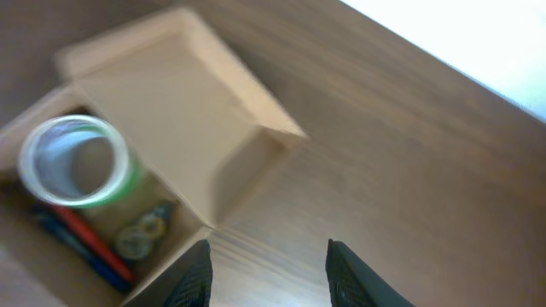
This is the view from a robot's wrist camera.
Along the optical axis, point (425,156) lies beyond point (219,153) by 5.2 in.
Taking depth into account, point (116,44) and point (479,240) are 22.9 in apart.
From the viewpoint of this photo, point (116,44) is 10.6 in away.
